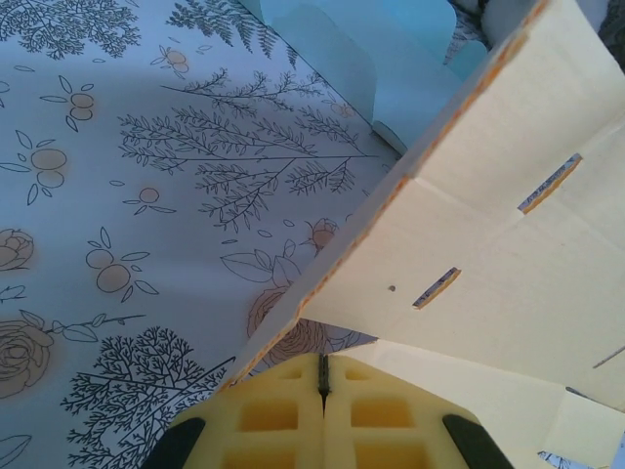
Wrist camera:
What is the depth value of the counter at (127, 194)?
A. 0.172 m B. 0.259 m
A. 0.172 m
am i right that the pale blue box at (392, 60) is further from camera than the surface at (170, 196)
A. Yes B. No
A. Yes
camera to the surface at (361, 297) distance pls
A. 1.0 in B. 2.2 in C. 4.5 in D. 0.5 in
C. 4.5 in
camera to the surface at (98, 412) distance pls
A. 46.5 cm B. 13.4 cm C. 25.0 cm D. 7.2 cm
B. 13.4 cm
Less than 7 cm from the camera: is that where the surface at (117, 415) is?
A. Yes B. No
B. No
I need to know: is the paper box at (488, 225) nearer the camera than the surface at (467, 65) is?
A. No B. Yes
B. Yes
